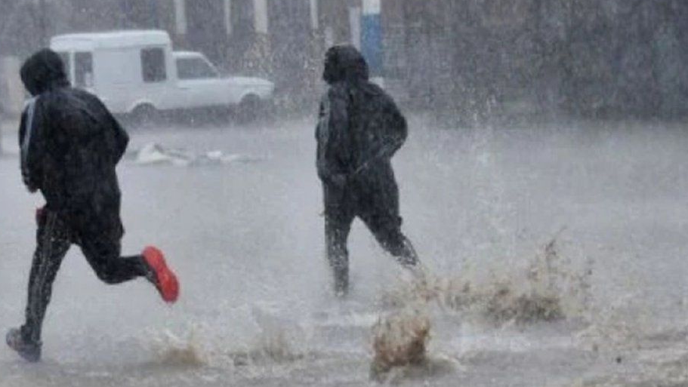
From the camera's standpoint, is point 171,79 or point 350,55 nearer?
point 350,55

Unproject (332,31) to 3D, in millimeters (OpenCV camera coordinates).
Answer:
(-264, -3792, 47343)

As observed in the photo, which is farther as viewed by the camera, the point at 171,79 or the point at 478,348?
the point at 171,79

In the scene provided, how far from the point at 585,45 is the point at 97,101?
27.1 m

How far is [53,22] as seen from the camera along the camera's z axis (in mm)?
59713

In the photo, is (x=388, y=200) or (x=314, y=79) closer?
(x=388, y=200)

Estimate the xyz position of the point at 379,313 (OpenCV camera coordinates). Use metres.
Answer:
(0.19, 0.64, 10.79)

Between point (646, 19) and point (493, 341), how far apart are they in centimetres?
2664

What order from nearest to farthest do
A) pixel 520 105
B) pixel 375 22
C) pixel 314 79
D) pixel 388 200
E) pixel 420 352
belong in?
pixel 420 352 → pixel 388 200 → pixel 375 22 → pixel 520 105 → pixel 314 79

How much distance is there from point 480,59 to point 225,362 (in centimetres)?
3111

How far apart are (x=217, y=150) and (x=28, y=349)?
71.8 feet

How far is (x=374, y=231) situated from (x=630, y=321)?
192 cm

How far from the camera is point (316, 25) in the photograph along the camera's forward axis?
49.7 meters

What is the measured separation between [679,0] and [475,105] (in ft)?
15.8

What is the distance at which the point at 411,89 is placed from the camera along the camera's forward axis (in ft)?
137

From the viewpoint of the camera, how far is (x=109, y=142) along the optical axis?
9.74m

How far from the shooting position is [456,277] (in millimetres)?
11051

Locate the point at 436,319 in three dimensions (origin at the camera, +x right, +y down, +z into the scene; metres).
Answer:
(0.48, 0.66, 10.59)

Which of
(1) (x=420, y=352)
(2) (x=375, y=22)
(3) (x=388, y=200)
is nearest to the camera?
(1) (x=420, y=352)

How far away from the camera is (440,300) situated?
10.8 m

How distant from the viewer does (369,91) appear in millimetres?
11497

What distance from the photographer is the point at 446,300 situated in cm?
1083

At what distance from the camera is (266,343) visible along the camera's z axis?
9.38 metres
